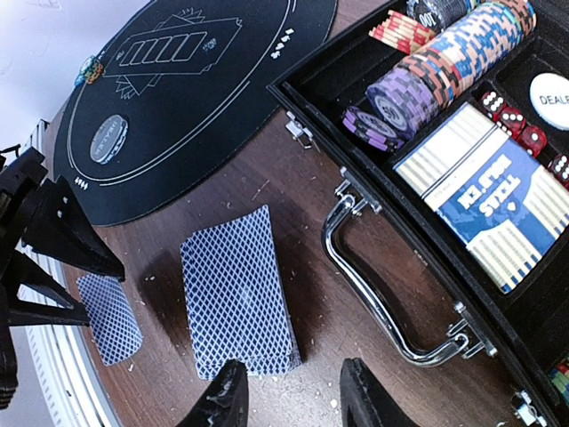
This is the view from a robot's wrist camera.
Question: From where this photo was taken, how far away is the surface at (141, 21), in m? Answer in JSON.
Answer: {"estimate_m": 0.411}

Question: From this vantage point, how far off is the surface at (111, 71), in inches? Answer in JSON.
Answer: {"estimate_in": 15.1}

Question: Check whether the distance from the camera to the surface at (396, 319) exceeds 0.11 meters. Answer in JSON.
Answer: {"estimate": true}

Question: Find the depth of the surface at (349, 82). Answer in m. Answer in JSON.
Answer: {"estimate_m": 0.206}

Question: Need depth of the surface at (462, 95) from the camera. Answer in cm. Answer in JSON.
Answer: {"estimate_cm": 15.4}

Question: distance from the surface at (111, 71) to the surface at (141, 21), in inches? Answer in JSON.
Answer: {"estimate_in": 4.5}

